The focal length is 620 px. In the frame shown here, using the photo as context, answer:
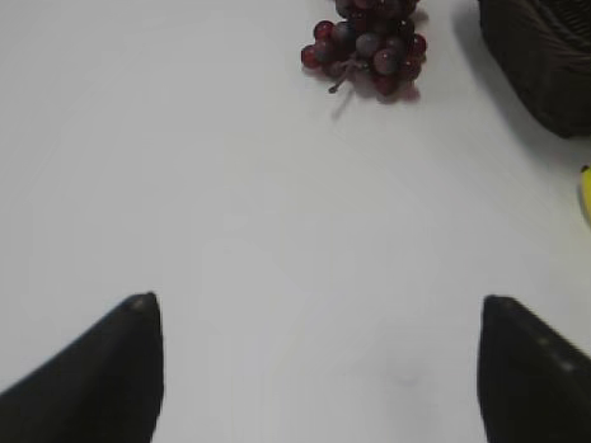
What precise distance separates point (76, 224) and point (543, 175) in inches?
12.22

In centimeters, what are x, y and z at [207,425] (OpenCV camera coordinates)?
(-4.5, 10.5, 33.6)

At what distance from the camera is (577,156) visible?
42.9 centimetres

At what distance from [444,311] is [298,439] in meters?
0.110

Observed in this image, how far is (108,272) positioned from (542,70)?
302mm

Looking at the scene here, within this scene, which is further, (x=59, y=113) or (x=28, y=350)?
(x=59, y=113)

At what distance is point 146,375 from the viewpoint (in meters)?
0.113

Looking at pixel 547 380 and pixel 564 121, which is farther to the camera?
pixel 564 121

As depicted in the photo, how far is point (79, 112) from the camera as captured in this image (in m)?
0.464

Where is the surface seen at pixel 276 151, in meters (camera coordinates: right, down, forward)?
(-0.013, -0.049, 0.438)

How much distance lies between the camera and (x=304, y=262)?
1.274ft

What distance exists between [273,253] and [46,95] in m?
0.226

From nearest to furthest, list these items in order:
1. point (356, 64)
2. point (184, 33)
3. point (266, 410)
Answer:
point (266, 410)
point (356, 64)
point (184, 33)

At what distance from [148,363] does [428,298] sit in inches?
11.02

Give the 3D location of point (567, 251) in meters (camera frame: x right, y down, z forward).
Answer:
(0.168, 0.019, 0.388)

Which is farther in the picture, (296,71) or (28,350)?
(296,71)

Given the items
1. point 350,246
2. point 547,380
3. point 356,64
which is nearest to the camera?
point 547,380

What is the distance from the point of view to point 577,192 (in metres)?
0.413

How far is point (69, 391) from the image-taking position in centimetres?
8.6

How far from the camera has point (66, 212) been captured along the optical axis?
16.26 inches

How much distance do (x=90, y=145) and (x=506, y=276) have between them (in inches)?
11.56

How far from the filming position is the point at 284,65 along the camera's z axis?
488mm

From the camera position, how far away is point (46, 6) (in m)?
0.536
